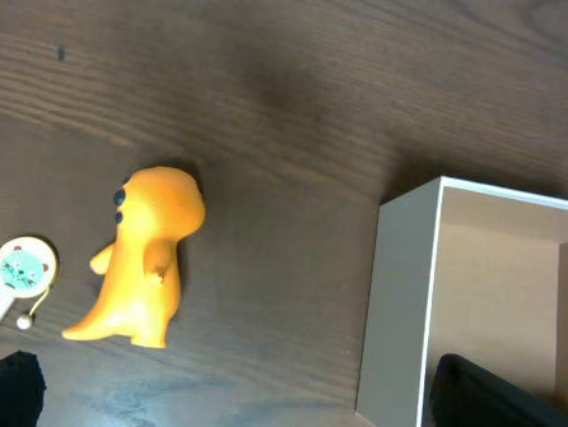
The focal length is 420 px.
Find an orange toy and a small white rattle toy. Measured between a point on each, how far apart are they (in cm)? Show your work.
Orange toy: at (158, 199), depth ≈ 30.7 cm
Small white rattle toy: at (26, 261), depth ≈ 34.2 cm
Offset in the image plane ≈ 12.6 cm
Depth offset = 34.2 − 30.7 = 3.5 cm
Distance = √(offset in the image plane² + depth offset²) = √(12.6² + 3.5²) = 13.1 cm
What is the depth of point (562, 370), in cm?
36.6
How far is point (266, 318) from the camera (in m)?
0.360
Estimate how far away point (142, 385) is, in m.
0.343
